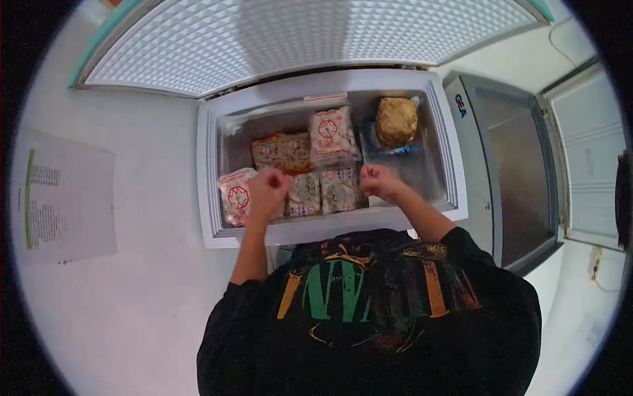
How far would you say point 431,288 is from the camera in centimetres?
18.3

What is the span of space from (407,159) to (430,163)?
309 millimetres

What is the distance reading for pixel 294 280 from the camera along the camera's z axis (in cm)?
24.9

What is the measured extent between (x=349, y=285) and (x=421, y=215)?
0.224m

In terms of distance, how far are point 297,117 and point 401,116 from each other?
0.479 metres

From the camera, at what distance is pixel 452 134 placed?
1.738 feet

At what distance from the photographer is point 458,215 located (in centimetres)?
54.6

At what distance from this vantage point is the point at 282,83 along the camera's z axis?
0.601 metres

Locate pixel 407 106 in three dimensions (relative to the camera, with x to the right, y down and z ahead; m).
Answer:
(0.309, -0.338, 0.618)

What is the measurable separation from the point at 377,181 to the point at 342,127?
1.288 feet

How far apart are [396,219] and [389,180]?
18.3cm

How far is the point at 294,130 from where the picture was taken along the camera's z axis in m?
0.907

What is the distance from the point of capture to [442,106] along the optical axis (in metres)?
0.537

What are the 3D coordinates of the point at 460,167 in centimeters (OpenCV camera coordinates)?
(44.5, -10.8, 53.0)

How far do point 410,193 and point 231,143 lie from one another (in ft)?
3.145

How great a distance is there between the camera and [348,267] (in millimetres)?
235

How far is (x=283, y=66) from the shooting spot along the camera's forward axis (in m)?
0.493

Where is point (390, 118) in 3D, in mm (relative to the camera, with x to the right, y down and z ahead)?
(243, -291, 636)
